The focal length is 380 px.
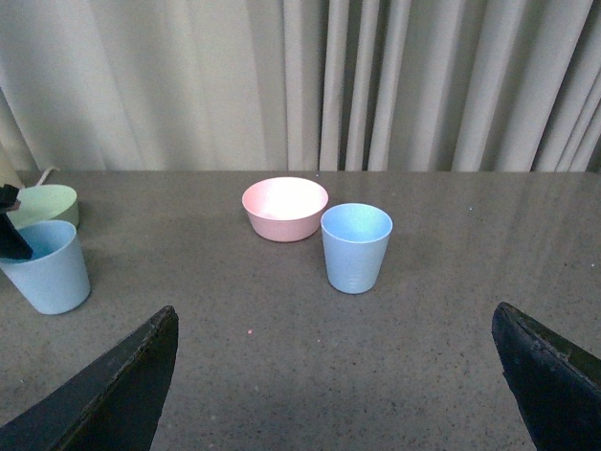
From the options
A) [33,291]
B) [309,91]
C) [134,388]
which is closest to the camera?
[134,388]

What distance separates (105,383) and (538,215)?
65.2 centimetres

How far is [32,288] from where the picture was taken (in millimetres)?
385

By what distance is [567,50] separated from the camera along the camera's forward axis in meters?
0.564

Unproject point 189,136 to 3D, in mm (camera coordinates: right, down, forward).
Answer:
(-206, -166, 713)

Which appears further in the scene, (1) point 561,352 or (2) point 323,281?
(2) point 323,281

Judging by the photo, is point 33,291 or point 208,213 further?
point 208,213

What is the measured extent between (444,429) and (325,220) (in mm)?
228

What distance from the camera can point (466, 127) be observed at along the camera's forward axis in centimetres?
68.0

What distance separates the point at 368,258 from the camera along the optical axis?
402 millimetres

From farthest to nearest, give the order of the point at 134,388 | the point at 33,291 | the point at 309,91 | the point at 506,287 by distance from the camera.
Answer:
the point at 309,91
the point at 506,287
the point at 33,291
the point at 134,388

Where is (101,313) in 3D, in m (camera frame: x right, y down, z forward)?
(-0.218, 0.097, 0.415)

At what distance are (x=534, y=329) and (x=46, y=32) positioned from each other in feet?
2.532

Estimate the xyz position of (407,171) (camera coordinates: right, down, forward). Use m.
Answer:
(0.203, -0.102, 0.723)

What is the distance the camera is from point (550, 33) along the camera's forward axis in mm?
568

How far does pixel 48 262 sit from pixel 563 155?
0.809 meters

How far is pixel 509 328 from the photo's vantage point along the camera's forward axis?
0.302 feet

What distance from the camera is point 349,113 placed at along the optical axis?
0.667 metres

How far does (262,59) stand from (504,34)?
14.65 inches

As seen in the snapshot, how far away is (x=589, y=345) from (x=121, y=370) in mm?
449

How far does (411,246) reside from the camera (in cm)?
51.6

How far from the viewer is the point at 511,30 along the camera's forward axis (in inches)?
22.01

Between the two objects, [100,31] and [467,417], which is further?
[100,31]
